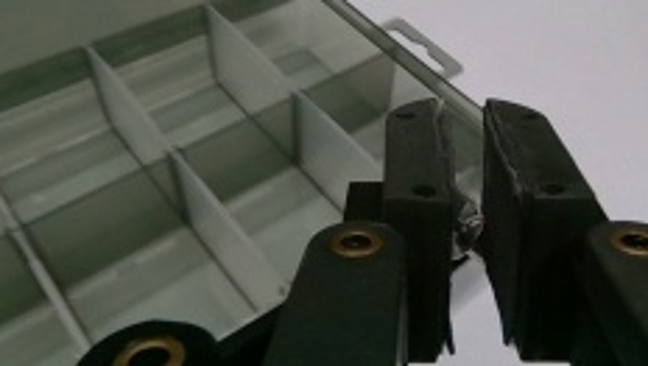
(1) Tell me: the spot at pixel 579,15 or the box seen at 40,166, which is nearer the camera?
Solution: The box seen at 40,166
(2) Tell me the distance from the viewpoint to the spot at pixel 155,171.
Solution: 20.3 cm
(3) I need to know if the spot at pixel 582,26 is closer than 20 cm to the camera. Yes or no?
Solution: No
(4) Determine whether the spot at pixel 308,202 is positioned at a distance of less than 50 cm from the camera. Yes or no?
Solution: Yes
